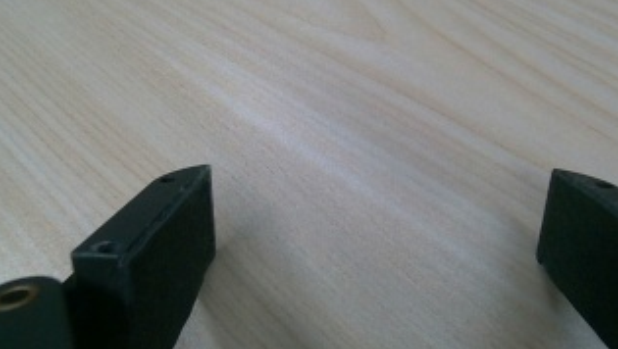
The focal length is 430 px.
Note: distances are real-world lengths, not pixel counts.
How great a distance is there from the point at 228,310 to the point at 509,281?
0.066 meters

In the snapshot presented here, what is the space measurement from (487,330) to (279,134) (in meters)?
0.073

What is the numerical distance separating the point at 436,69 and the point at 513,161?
3.7cm

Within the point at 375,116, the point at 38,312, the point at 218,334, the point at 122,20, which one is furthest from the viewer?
the point at 122,20

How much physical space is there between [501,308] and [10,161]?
134 millimetres

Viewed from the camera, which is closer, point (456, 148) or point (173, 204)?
point (173, 204)

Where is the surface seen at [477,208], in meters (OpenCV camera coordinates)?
(0.044, 0.009, 0.108)

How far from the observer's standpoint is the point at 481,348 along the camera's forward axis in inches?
3.68

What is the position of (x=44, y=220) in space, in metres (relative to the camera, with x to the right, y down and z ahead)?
(-0.068, 0.012, 0.114)

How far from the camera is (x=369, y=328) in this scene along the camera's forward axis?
9.7 cm

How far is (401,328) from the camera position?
3.80 inches

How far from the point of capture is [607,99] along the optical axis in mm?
121

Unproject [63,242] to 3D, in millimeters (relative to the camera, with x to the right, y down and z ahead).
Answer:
(-61, 17, 111)

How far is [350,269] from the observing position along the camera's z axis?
0.103 meters

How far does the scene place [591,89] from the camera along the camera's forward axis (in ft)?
0.403

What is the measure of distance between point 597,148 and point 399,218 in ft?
0.200

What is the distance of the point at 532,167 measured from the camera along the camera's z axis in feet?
0.368

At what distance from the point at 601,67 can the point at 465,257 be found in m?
0.079

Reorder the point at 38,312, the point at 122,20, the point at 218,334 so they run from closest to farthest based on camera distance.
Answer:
the point at 38,312
the point at 218,334
the point at 122,20

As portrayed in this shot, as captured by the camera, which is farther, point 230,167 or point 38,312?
point 230,167

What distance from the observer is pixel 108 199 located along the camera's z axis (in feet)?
0.379

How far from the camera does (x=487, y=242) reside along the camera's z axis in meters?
0.104

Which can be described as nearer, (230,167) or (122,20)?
(230,167)
